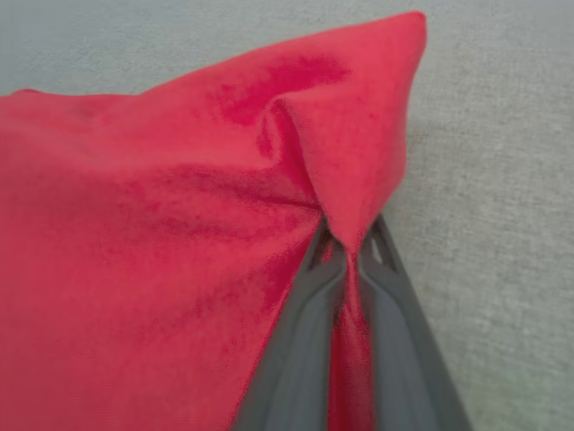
Pixel column 512, row 103 has a depth from the camera of 0.140 m.
In the comparison between pixel column 65, row 35 and pixel column 494, row 1, the closer to the camera is pixel column 494, row 1.
By my estimate, pixel column 534, row 64 is 0.151 m from the camera.
The distance between the lens and pixel column 518, row 47 is 0.162 m.
